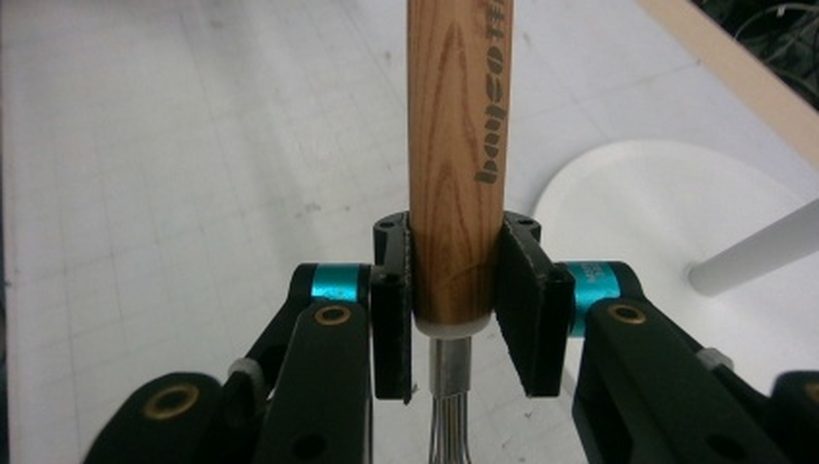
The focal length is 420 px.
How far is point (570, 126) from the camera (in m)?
0.299
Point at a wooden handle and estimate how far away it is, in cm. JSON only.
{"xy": [458, 53], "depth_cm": 8.5}
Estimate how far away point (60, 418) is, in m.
0.189
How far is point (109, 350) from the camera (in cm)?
20.4
